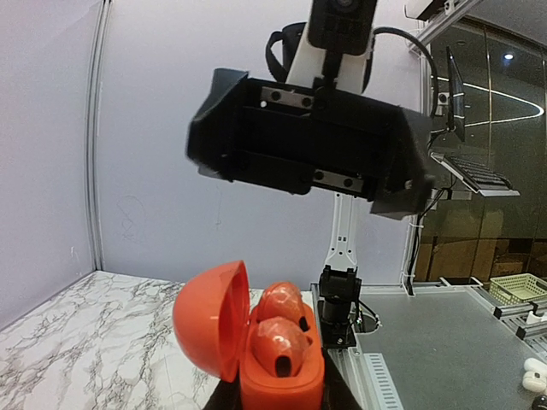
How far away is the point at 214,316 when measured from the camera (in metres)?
0.077

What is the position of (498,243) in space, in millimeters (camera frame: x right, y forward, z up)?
(2324, 2432, -354)

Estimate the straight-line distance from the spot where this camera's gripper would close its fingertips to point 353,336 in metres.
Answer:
0.541

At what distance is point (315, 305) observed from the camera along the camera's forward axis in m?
0.700

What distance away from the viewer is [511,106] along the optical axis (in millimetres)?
2149

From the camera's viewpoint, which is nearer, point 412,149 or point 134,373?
point 412,149

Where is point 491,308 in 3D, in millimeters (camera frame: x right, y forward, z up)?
(598, 626, -276)

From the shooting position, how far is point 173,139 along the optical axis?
79.2 centimetres

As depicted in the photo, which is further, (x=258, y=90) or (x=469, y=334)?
(x=469, y=334)

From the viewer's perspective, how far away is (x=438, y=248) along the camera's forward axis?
2503mm

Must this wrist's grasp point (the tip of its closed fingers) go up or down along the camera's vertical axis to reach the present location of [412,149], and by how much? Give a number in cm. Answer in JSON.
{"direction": "up", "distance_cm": 8.0}

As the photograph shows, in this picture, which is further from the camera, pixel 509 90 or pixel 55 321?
pixel 509 90

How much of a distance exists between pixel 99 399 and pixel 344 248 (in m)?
0.522

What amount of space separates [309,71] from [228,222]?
682 mm

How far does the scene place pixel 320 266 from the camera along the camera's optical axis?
83.1cm

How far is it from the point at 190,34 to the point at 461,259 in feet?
9.625

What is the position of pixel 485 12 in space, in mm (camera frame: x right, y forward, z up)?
(2119, 1936, 2029)

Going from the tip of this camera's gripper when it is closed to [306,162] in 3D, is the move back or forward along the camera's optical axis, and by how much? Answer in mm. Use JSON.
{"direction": "forward", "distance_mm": 87}

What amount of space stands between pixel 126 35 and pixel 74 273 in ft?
2.590

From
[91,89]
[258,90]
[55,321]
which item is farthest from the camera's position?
[91,89]

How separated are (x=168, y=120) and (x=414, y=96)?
0.716 meters

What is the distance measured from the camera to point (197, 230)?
83.5 cm

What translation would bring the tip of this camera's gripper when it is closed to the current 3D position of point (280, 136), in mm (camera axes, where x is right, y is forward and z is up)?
(0, 83, 99)

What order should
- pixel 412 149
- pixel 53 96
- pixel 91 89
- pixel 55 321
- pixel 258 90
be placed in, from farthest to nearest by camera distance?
1. pixel 91 89
2. pixel 53 96
3. pixel 55 321
4. pixel 258 90
5. pixel 412 149

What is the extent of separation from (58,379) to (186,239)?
553 millimetres

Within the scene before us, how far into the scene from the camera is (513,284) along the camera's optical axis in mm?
923

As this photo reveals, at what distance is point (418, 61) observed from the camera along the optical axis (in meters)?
0.698
